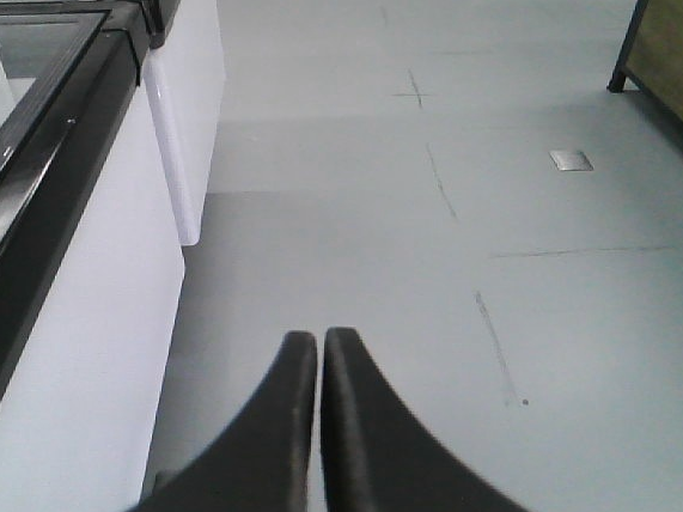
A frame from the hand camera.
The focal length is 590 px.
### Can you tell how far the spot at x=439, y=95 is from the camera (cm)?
236 centimeters

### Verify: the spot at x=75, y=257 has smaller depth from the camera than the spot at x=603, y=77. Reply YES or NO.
YES

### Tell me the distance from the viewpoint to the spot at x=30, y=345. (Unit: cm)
48 centimeters

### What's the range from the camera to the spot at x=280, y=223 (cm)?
174 centimeters

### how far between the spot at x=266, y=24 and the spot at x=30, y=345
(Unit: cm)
276 centimeters

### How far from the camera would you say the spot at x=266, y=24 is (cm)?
293 centimeters

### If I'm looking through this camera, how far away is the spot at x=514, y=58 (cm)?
263 centimeters

